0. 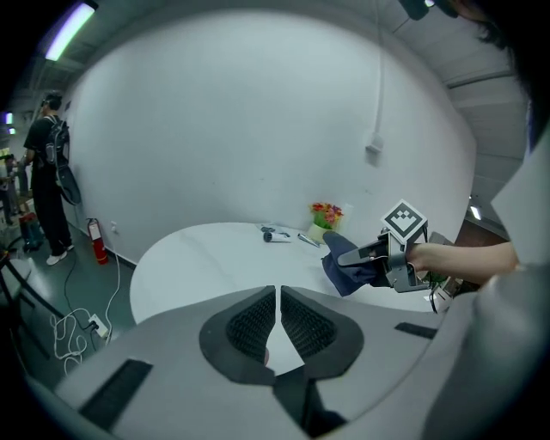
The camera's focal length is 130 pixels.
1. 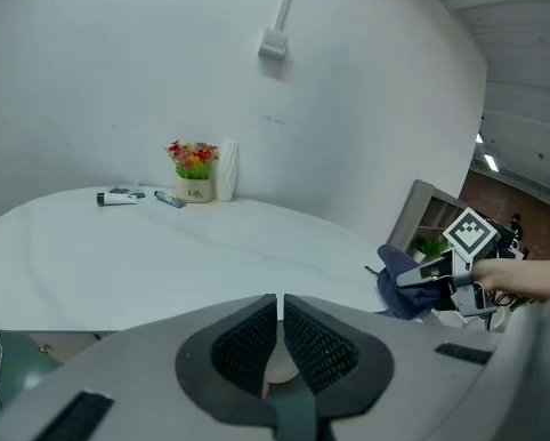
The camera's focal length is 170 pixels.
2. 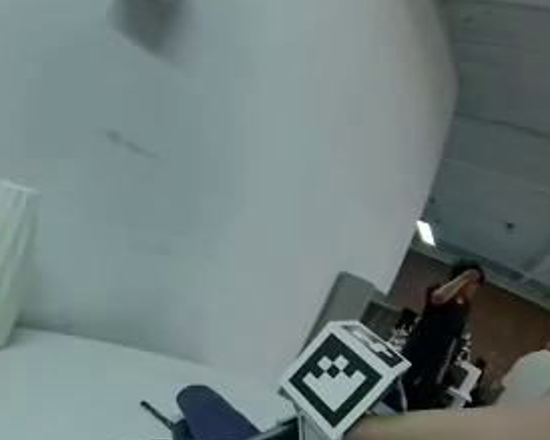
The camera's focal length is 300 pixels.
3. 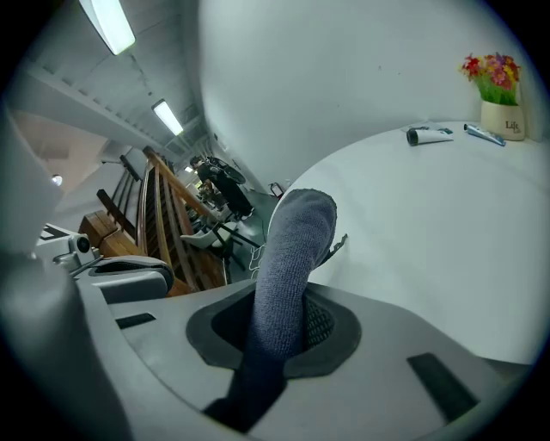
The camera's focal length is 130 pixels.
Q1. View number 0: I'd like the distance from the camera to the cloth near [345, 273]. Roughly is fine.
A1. About 249 mm.

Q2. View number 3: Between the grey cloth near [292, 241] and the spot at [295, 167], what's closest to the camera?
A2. The grey cloth near [292, 241].

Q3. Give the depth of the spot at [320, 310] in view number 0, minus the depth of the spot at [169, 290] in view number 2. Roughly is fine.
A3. -488 mm.

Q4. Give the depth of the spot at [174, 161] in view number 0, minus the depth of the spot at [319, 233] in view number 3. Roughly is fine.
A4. 468 mm.

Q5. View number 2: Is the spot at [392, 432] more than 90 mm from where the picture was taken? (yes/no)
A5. Yes.

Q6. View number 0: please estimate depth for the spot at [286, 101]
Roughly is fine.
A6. About 489 mm.

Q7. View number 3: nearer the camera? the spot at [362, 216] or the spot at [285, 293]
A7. The spot at [285, 293].

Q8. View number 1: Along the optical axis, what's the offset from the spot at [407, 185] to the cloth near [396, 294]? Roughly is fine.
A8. About -609 mm.

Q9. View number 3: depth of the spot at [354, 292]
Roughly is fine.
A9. About 124 mm.

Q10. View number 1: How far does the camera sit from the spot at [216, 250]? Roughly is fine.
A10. About 369 mm.

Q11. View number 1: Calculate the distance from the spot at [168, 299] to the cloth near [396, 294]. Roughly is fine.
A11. About 408 mm.

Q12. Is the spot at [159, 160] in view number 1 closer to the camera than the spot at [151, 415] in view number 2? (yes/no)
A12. No.

